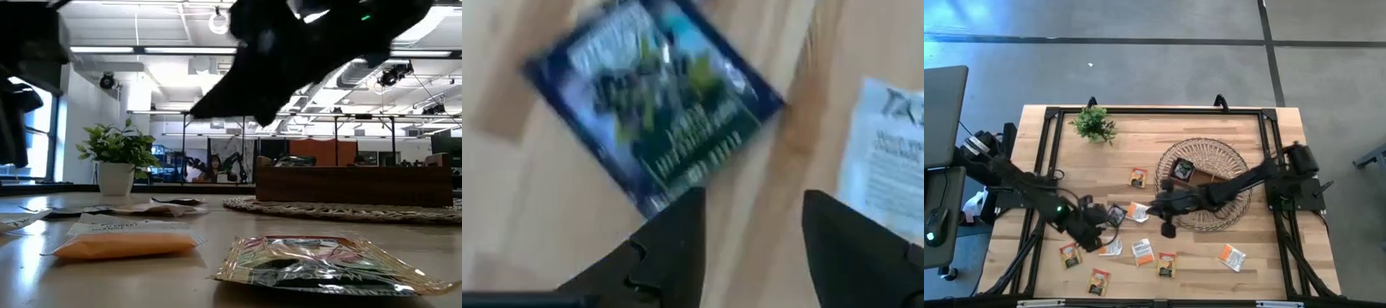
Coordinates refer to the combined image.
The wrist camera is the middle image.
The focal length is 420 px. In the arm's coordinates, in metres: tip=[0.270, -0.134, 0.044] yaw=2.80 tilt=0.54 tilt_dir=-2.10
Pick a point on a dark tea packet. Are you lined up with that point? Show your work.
Dark tea packet: at (654, 86)
Going straight down, the gripper lands at: (740, 211)
Error right in the picture ≈ -0.032 m
Error up in the picture ≈ 0.045 m
Picture right, in the arm's axes = (cos(yaw), sin(yaw)) = (cos(2.80), sin(2.80)) = (-0.942, 0.335)
Picture up, in the arm's axes = (-sin(yaw), cos(yaw)) = (-0.335, -0.942)
Move = error right × picture right + error up × picture up = -0.032 × (-0.942, 0.335) + 0.045 × (-0.335, -0.942) = (0.015, -0.053) m
Target = tip + move = (0.270, -0.134) + (0.015, -0.053) = (0.285, -0.187) m
Length of the move = √(0.015² + (-0.053)²) = 0.055 m
Lined up (within 0.02 m)? 0.055 ≥ 0.02, so no
